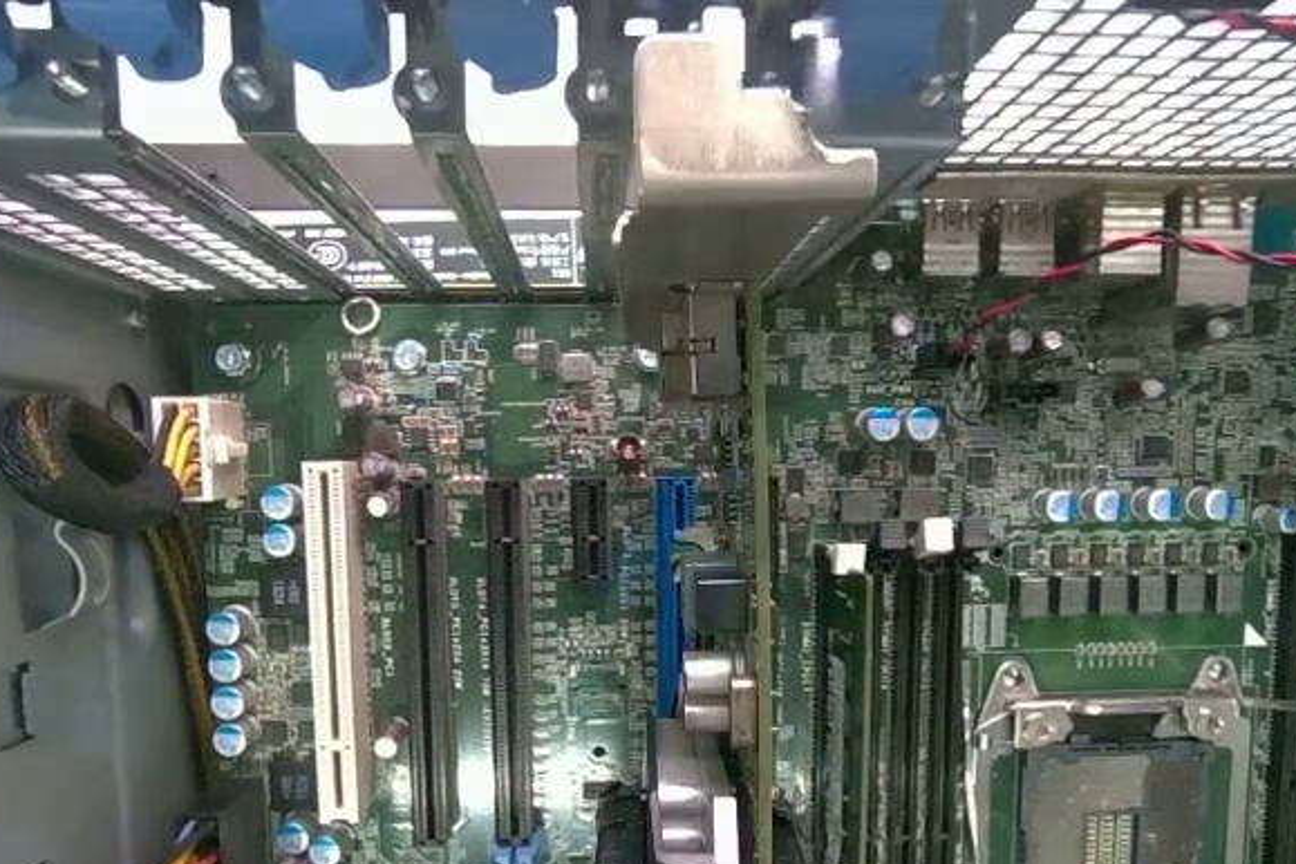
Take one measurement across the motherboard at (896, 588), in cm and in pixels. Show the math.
True span ≈ 27.4 cm
Endpoints: (208, 549), (1276, 611)
Apparent span = √((1276 − 208)² + (611 − 549)²) = 1070 px
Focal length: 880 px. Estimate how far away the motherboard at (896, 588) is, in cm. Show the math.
Depth = focal length × true span ÷ apparent span = 880 × 27.4 ÷ 1070 = 22.5 cm
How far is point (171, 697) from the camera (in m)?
0.209
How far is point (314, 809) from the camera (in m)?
0.219
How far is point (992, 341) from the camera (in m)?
0.216
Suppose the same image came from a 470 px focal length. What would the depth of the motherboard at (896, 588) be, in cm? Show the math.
Depth = focal length × true span ÷ apparent span = 470 × 27.4 ÷ 1070 = 12.0 cm
